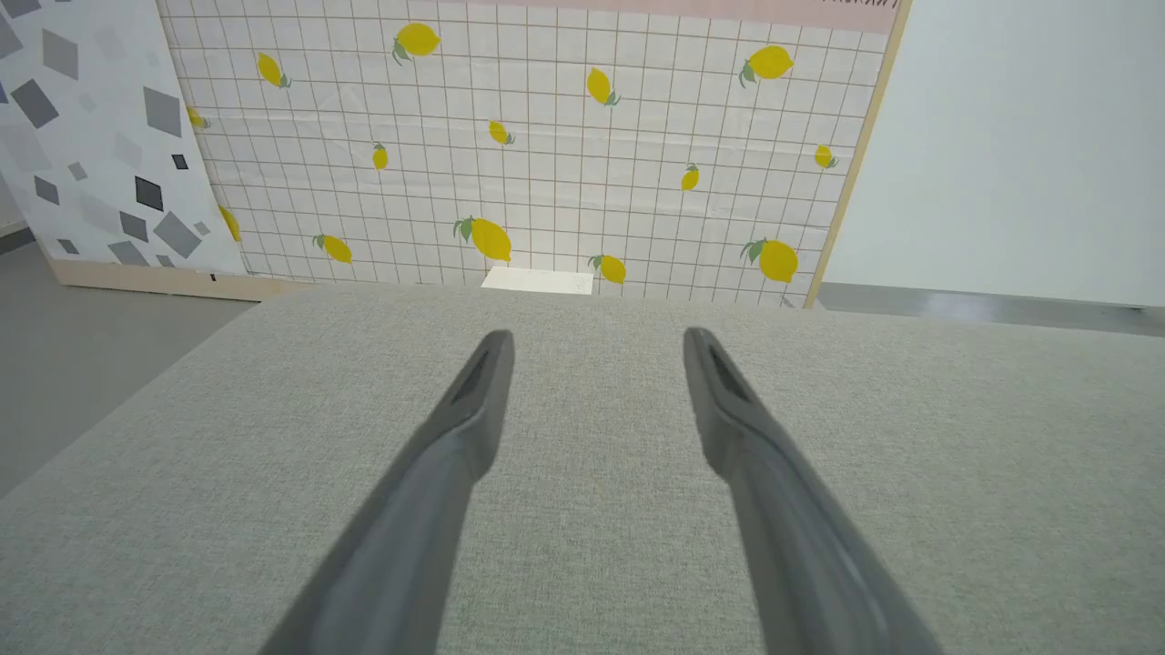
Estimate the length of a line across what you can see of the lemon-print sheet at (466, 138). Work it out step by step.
Actual span ≈ 124.6 cm
Edge pixels: (206, 125), (851, 158)
Span in the image = sqrt((851 - 206)^2 + (158 - 125)^2) = 646 px
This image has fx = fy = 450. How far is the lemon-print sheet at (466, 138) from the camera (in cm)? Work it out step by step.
Depth = focal length * actual span / span in the image = 450 * 124.6 / 646 = 86.8 cm
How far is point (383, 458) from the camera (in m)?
0.248
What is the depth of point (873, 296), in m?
1.152
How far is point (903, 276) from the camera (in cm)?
112.0
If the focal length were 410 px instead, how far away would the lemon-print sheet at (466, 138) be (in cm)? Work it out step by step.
Depth = focal length * actual span / span in the image = 410 * 124.6 / 646 = 79.1 cm
